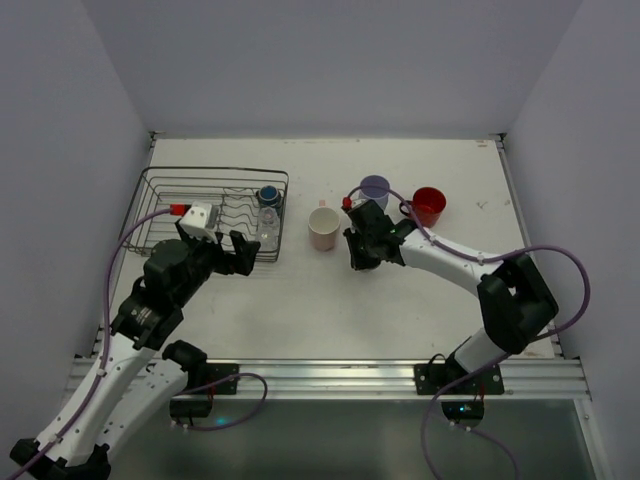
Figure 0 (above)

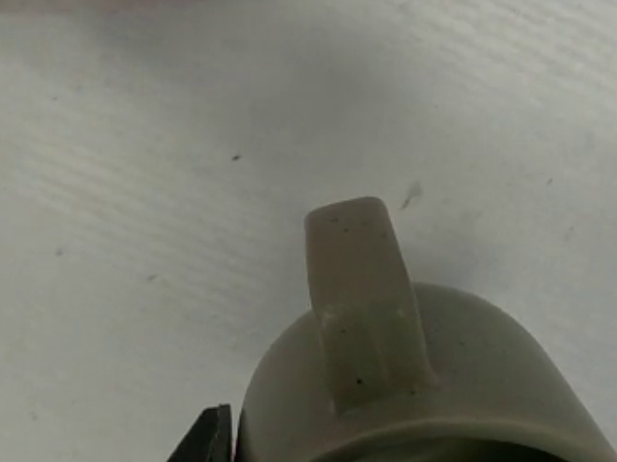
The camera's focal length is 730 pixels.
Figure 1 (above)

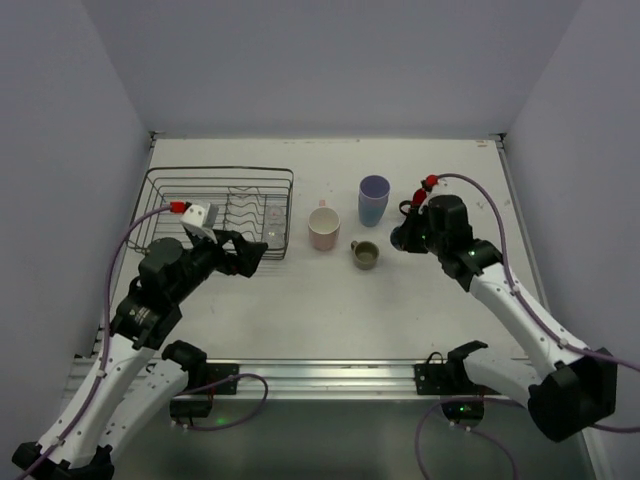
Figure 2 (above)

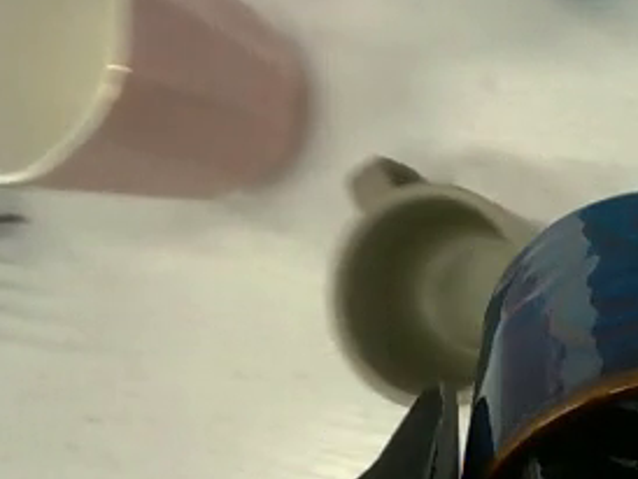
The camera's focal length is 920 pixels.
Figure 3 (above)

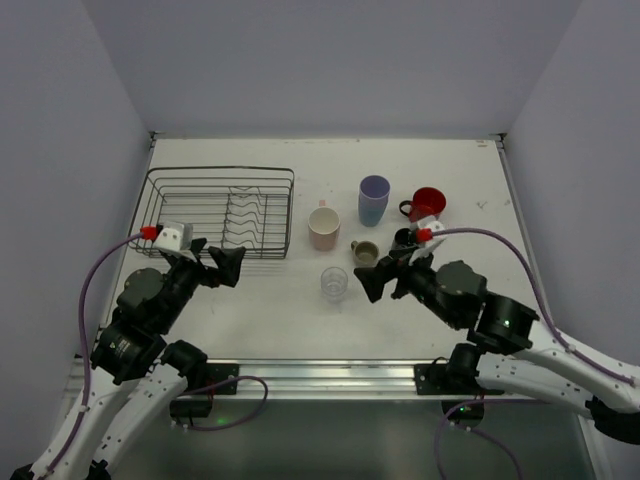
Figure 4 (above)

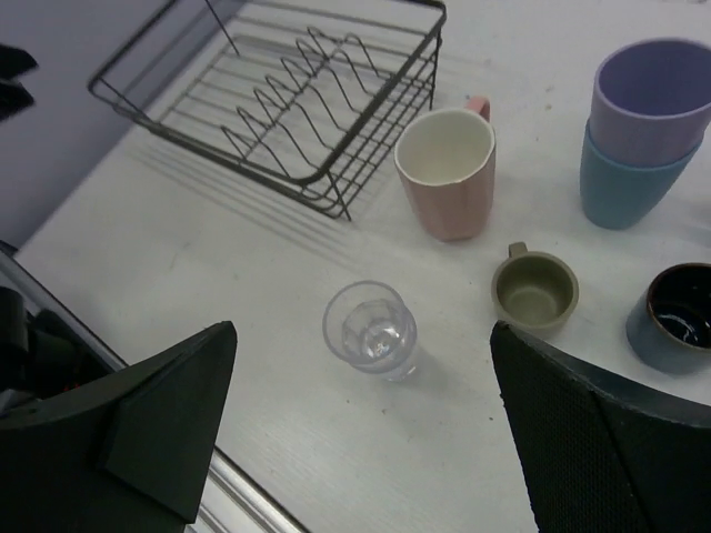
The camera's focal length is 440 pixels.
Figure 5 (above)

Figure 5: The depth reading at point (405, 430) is 37.2 cm.
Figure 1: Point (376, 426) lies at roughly 9.5 cm from the camera.
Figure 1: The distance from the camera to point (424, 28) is 17.3 cm.
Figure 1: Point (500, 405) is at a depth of 9.9 cm.
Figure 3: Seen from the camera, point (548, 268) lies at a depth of 13.8 cm.
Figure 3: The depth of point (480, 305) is 30.4 cm.
